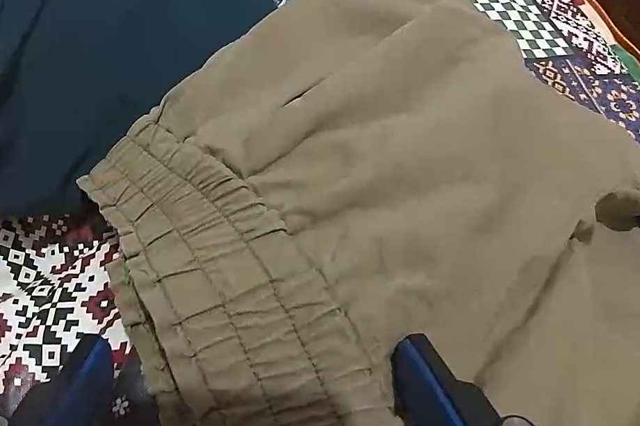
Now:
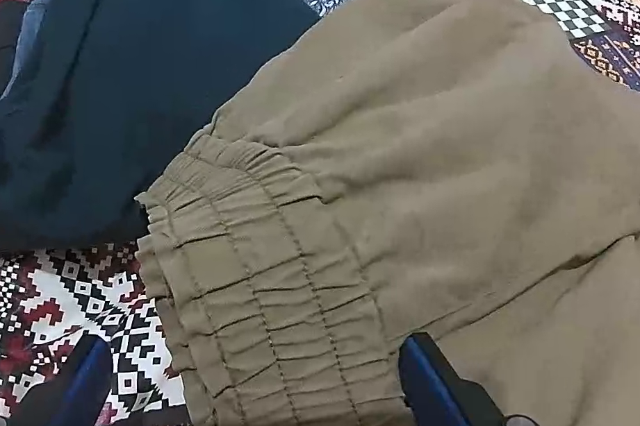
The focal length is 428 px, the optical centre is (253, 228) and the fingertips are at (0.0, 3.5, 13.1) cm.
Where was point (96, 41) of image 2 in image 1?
[55, 13]
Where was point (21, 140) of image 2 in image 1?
out of view
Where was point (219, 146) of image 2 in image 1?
[170, 143]
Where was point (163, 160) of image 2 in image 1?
[107, 139]
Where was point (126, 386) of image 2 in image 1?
[49, 358]
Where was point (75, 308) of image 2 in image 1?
[7, 276]
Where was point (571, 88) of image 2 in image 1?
[524, 102]
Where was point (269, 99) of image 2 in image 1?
[220, 93]
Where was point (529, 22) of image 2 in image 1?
[485, 35]
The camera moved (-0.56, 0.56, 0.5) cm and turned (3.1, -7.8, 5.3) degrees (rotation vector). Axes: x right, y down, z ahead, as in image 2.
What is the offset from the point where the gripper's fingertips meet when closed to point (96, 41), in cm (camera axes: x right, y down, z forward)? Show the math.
Match in image 1: (55, 13)
Lens distortion: too large to triangulate
Depth by eye ≈ 25.0 cm
Right of the camera ≈ -10.3 cm
Down from the camera ≈ -12.3 cm
Offset = (right, down, depth) - fingertips = (-10.3, -12.3, 25.0) - (0.0, 3.5, 13.1) = (-10.3, -15.8, 11.9) cm
Between the fingers? no
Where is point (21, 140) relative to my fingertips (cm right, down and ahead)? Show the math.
Match in image 1: out of view, so can't triangulate
Depth by eye ≈ 21.0 cm
Right of the camera ≈ -12.9 cm
Down from the camera ≈ -4.9 cm
Offset = (right, down, depth) - fingertips = (-12.9, -4.9, 21.0) - (0.0, 3.5, 13.1) = (-12.9, -8.4, 7.9) cm
Between the fingers? no
